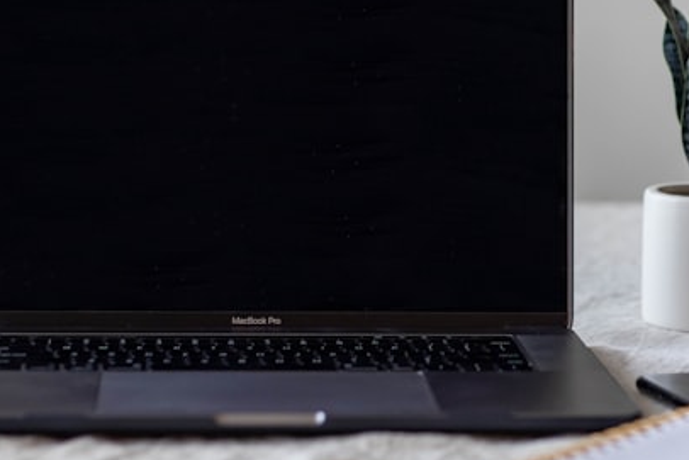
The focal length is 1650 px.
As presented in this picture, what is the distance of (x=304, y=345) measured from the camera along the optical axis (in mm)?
944

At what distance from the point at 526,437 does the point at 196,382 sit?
17 cm

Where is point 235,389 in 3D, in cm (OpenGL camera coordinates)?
(-5, -8, -84)

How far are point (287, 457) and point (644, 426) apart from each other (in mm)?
162

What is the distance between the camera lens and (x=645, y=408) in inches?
33.7

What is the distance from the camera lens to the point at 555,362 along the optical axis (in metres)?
0.91

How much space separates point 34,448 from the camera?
2.50 ft

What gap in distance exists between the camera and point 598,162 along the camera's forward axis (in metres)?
2.80

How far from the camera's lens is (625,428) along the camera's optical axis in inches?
30.0

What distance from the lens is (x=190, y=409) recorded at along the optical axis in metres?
0.80

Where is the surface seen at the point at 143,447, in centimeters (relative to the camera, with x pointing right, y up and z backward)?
(-9, -10, -77)

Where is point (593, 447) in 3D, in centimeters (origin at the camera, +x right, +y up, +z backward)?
(11, -9, -73)

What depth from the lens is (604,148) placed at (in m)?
2.79

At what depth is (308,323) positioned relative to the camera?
0.99m
